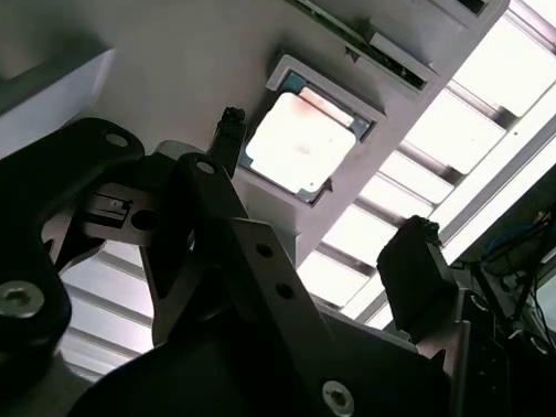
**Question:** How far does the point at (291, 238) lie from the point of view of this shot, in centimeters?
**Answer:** 25.2 centimetres

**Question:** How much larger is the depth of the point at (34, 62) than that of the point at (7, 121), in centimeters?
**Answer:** 7.3 centimetres

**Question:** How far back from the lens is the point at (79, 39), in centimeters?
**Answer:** 20.4 centimetres

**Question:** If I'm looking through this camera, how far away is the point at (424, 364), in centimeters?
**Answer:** 8.7 centimetres

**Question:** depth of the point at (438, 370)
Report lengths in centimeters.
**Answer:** 8.7 centimetres

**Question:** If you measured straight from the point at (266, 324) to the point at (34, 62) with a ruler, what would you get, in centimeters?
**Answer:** 19.9 centimetres

